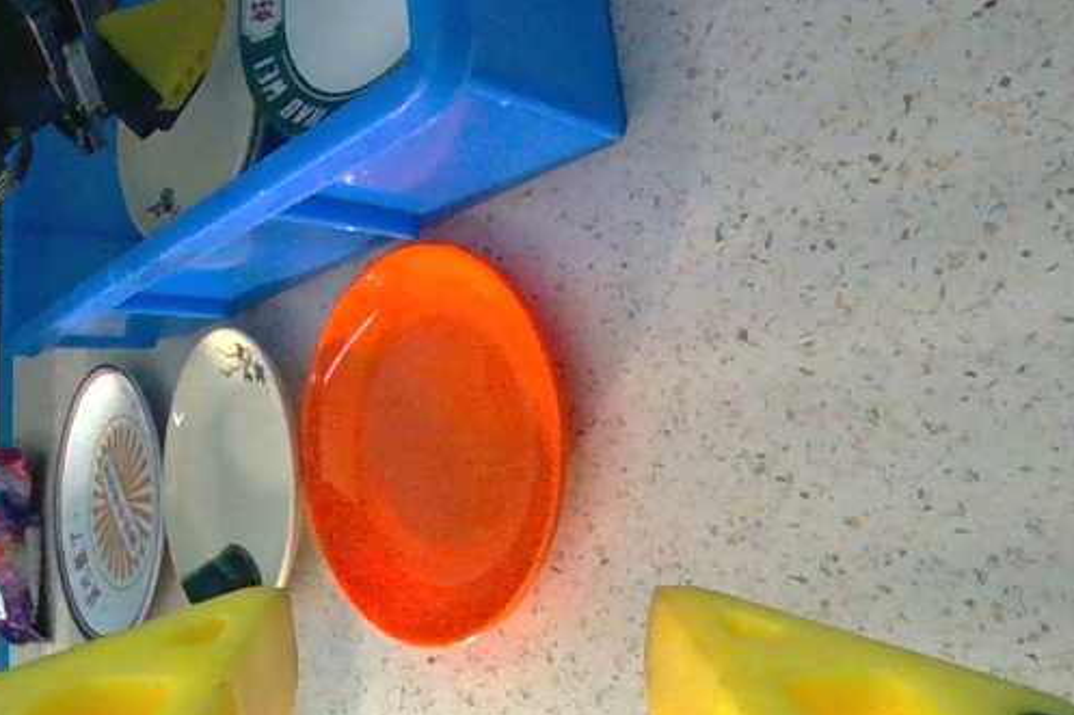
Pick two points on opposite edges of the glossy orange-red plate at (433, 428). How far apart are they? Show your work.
Real size ≈ 14.6 cm
Edges: (434, 245), (434, 644)
Size in the image = 644 - 245 = 399 px
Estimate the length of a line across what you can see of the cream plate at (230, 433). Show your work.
Real size ≈ 11.6 cm
Edges: (231, 329), (231, 545)
Size in the image = 545 - 329 = 216 px
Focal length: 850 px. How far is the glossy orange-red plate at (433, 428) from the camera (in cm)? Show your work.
Depth = focal length × real size / size in the image = 850 × 14.6 / 399 = 31.1 cm
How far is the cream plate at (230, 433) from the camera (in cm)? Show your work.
Depth = focal length × real size / size in the image = 850 × 11.6 / 216 = 45.6 cm
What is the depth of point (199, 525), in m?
0.465
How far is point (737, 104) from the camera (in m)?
0.251
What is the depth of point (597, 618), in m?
0.275
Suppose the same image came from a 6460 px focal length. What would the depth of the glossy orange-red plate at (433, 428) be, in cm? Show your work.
Depth = focal length × real size / size in the image = 6460 × 14.6 / 399 = 236.4 cm
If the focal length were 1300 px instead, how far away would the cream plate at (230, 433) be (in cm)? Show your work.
Depth = focal length × real size / size in the image = 1300 × 11.6 / 216 = 69.8 cm
